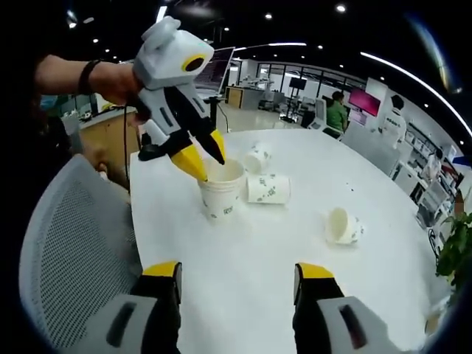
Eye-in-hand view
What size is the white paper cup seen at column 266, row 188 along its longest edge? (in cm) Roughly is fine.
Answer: About 8 cm, I think.
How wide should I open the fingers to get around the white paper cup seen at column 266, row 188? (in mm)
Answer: Looks like 55 mm.
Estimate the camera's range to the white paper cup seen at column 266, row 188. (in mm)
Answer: Roughly 292 mm.
